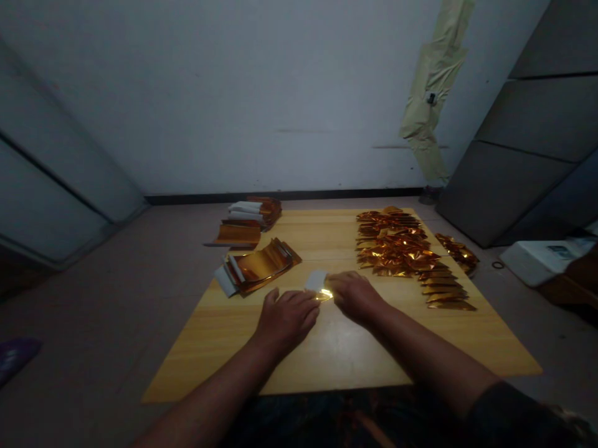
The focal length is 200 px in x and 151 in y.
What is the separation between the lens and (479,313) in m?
0.33

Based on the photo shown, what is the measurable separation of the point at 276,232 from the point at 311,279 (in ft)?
0.81

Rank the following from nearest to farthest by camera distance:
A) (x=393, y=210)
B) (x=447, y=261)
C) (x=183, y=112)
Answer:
1. (x=447, y=261)
2. (x=393, y=210)
3. (x=183, y=112)

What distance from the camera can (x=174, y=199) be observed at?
1.92 meters

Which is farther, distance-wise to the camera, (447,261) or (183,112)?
(183,112)

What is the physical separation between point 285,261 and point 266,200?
11.30 inches

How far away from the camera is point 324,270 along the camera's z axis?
473 millimetres

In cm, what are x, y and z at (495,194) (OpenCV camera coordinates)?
(112.2, -22.8, 92.7)

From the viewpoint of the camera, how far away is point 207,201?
2.00 meters

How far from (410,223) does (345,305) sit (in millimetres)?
410

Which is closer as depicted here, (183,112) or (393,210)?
(393,210)

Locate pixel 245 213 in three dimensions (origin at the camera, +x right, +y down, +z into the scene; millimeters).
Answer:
(-152, -43, 616)

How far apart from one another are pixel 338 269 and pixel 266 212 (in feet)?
1.10

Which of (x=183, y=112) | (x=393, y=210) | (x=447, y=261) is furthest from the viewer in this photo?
(x=183, y=112)

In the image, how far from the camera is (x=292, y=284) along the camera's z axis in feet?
1.50

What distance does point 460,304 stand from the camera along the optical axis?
350 mm

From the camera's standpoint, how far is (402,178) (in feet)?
5.40

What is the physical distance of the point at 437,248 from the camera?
483 mm

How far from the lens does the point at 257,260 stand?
507 millimetres

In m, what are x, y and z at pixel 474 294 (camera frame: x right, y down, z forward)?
(0.373, 0.203, 0.360)

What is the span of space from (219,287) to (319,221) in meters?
0.36

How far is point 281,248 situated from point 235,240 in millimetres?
172
